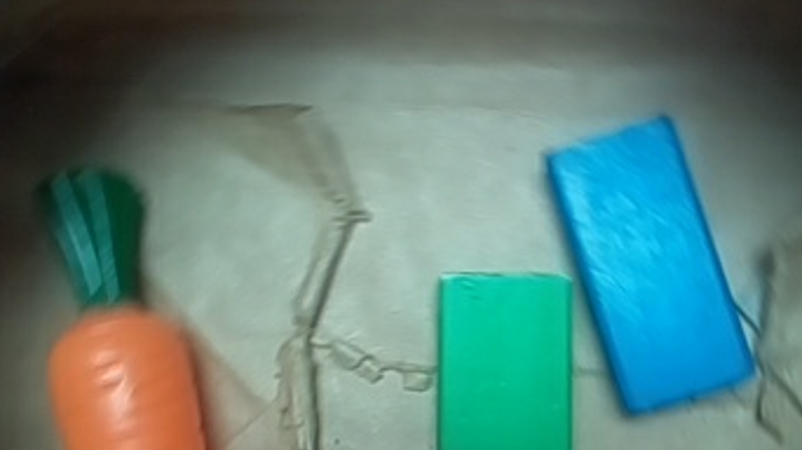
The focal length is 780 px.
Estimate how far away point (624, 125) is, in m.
0.184
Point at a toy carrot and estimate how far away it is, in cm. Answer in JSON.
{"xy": [134, 423], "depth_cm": 16.1}
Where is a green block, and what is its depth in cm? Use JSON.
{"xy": [505, 376], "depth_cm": 16.8}
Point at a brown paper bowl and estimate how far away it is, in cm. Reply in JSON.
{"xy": [451, 24], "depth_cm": 18.5}
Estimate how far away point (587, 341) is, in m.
0.180
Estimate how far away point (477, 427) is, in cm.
16.8
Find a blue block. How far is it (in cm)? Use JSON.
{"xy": [650, 256], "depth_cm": 16.9}
